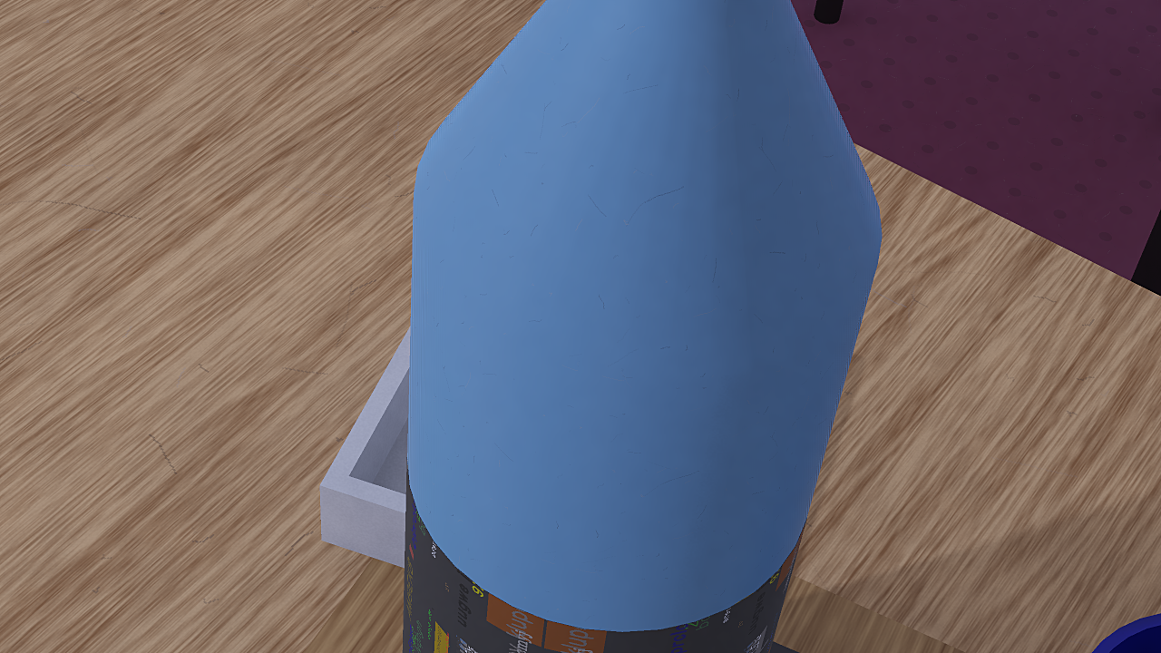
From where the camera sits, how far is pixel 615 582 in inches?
14.36

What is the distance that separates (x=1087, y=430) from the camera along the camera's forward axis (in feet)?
2.08

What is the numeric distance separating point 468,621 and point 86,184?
341 mm

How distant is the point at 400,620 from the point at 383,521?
3.0 cm

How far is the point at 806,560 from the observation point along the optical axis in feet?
1.93

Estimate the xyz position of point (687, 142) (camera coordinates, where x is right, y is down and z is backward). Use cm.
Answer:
(1.8, -3.0, -30.7)

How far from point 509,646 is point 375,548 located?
186 mm

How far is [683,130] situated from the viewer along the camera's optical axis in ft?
1.01

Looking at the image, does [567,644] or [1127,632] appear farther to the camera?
[1127,632]

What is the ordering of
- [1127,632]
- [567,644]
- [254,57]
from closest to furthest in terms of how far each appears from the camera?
[567,644] < [1127,632] < [254,57]

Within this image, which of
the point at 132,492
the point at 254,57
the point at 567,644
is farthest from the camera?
the point at 254,57

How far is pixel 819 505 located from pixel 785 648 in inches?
2.81

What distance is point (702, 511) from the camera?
1.153 feet

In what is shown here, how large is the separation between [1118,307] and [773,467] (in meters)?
0.36

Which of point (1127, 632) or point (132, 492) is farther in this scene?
point (132, 492)

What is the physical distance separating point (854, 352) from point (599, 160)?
354 millimetres

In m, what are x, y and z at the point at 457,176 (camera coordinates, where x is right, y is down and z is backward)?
(-0.022, -0.027, -0.332)

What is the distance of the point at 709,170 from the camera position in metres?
0.31

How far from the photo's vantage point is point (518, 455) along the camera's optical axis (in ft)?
1.13

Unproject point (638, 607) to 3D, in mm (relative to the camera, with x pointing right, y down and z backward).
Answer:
(11, 56, -371)

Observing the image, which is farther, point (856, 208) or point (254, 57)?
point (254, 57)

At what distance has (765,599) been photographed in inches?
15.55

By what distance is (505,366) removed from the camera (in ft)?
1.09
